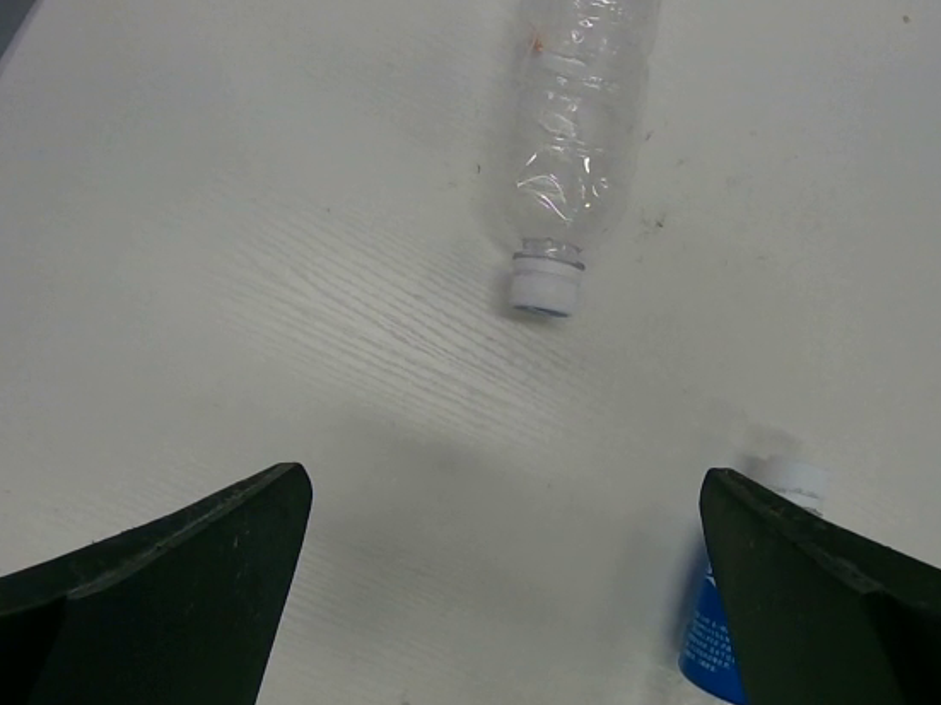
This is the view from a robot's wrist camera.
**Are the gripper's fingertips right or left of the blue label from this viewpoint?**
Left.

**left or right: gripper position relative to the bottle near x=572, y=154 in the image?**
Left.

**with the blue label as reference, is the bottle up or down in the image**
Up.

